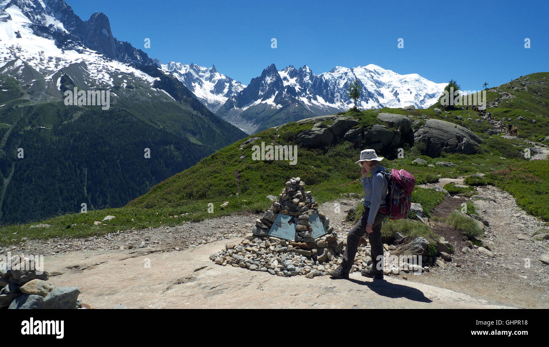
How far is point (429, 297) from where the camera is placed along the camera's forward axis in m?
6.46

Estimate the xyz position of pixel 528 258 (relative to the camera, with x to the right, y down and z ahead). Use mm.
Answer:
(11166, 3731, 11172)

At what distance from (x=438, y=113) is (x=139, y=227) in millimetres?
70115

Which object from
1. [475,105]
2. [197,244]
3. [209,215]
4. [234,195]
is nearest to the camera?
[197,244]

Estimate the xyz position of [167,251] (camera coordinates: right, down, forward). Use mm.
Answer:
(-5516, 4003, 13094)

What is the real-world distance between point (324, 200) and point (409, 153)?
26844mm

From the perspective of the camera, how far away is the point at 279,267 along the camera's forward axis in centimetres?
921

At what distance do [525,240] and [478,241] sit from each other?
9.01ft

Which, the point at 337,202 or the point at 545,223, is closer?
the point at 545,223

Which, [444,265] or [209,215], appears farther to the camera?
[209,215]

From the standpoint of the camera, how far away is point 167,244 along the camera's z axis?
14.3 m

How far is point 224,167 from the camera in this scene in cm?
3725

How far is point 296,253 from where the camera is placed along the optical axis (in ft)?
33.6

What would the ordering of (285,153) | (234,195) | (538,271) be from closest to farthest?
(538,271) → (234,195) → (285,153)

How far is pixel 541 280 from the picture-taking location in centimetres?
931

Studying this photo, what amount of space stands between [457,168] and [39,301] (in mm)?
41028

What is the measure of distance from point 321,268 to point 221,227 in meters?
9.74

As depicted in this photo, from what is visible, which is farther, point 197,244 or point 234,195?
point 234,195

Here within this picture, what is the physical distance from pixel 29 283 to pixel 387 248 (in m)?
12.5

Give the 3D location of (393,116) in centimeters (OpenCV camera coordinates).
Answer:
(2192, -1040, 4669)

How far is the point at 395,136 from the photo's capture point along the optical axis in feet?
141

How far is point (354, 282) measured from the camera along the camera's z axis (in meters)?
7.63

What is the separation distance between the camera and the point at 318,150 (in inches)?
1615
